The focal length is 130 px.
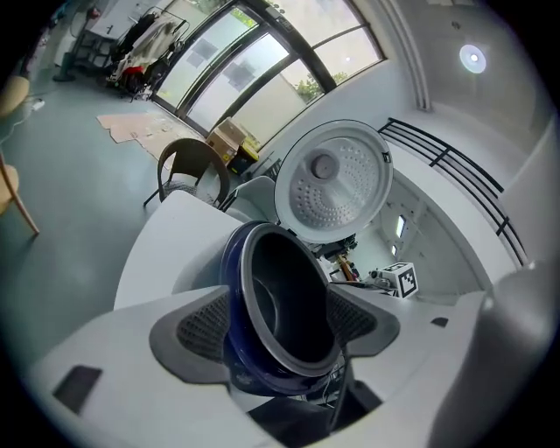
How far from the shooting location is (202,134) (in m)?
2.395

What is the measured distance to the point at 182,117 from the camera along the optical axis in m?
2.024

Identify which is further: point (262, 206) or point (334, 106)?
point (334, 106)

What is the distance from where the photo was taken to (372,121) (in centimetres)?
255.5

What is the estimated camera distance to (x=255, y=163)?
106.85 inches

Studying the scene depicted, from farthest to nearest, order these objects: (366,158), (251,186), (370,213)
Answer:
(251,186) → (370,213) → (366,158)

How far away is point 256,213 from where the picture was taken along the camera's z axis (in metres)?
1.279

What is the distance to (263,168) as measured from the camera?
2.752 m

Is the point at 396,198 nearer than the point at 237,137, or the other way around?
the point at 237,137

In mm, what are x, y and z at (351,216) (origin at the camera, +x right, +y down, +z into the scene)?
(186, -16, 321)

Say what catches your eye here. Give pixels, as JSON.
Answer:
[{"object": "lid", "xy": [332, 179]}, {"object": "dark inner pot", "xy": [284, 288]}]

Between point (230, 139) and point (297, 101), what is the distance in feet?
5.857

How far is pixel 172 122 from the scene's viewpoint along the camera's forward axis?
180.5cm

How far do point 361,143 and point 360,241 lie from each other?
23.819 feet

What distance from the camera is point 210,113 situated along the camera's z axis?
2169 millimetres

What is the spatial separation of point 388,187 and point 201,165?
3.764 ft

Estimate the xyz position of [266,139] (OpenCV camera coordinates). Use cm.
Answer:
(-32.0, -198.1, 284.8)

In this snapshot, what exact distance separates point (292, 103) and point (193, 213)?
3346mm
